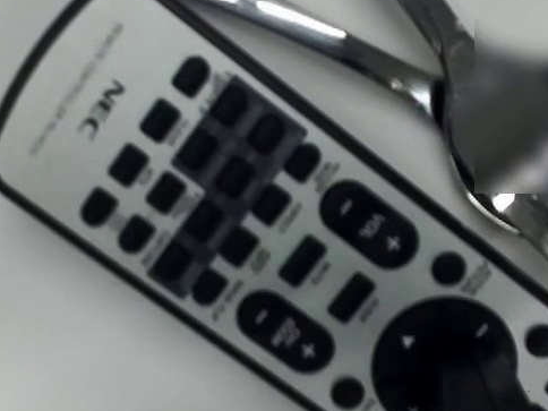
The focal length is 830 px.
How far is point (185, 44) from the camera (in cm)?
15.9
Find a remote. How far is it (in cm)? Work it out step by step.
Pixel: (157, 148)
Edges: (277, 386), (421, 193)
Apparent size = sqrt((421 - 277)^2 + (386 - 193)^2) = 241 px
True size ≈ 5.0 cm
Distance = focal length * true size / apparent size = 830 * 5.0 / 241 = 17.2 cm
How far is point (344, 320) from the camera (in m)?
0.172
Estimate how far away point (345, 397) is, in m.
0.177
